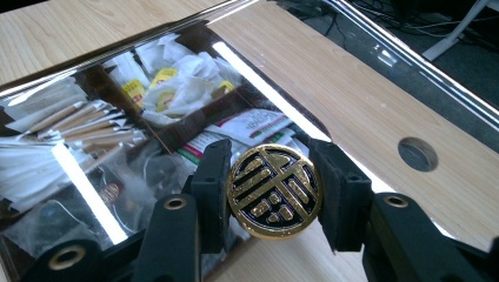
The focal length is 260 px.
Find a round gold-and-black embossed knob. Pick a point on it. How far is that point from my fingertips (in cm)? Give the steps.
Where the fingertips would meet: at (269, 155), depth ≈ 11.2 cm
Round gold-and-black embossed knob: at (274, 190), depth ≈ 8.8 cm
Forward = object depth - fingertip depth = 8.8 - 11.2 = -2.4 cm
Right of the fingertips ≈ 0.0 cm
Down from the fingertips ≈ 1.1 cm
Distance = sqrt(forward^2 + right^2 + down^2) = sqrt((-2.4)^2 + 0.0^2 + 1.1^2) = 2.6 cm
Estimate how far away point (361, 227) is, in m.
0.075
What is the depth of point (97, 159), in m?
0.215
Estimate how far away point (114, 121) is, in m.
0.251
